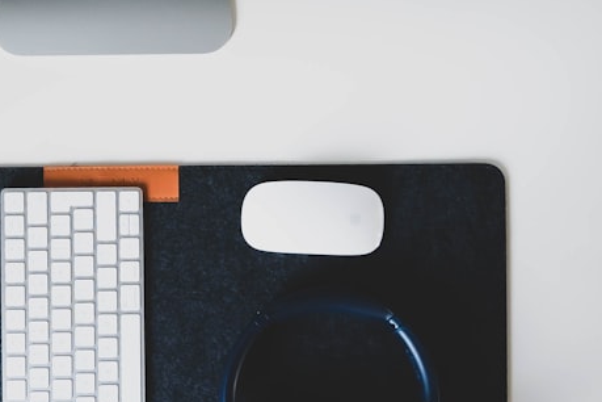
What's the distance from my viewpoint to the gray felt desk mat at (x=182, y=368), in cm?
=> 109.6
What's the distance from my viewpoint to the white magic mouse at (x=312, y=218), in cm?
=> 105.5
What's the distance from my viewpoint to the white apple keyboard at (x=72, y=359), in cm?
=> 108.8
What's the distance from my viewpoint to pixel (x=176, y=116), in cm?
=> 109.6
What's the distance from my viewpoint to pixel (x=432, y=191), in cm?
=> 109.0
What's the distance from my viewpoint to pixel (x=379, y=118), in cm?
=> 109.4
